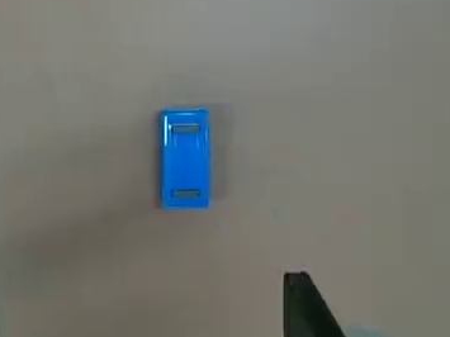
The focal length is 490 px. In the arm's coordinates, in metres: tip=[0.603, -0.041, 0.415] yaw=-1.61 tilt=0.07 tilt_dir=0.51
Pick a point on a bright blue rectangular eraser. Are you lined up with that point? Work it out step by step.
Bright blue rectangular eraser: at (184, 127)
Going straight down, the gripper lands at: (175, 135)
Gap right in the picture ≈ 0.009 m
Gap up in the picture ≈ 0.008 m
Picture right, in the arm's axes = (cos(yaw), sin(yaw)) = (cos(-1.61), sin(-1.61)) = (-0.039, -0.999)
Picture up, in the arm's axes = (-sin(yaw), cos(yaw)) = (0.999, -0.039)
Move = gap right × picture right + gap up × picture up = 0.009 × (-0.039, -0.999) + 0.008 × (0.999, -0.039) = (0.008, -0.009) m
Goal = tip + move = (0.603, -0.041) + (0.008, -0.009) = (0.611, -0.050) m
Distance to move = √(0.008² + (-0.009)²) = 0.012 m
Lined up (within 0.02 m)? 0.012 < 0.02, so yes
